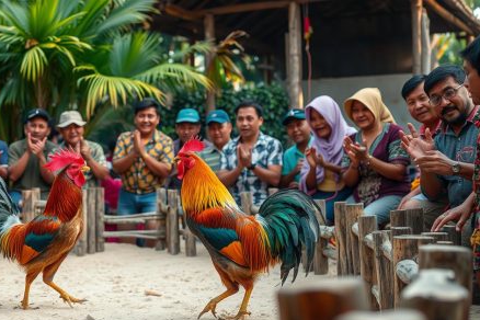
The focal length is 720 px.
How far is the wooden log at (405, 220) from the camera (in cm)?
460.5
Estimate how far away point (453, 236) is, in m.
4.270
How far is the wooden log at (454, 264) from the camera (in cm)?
238.7
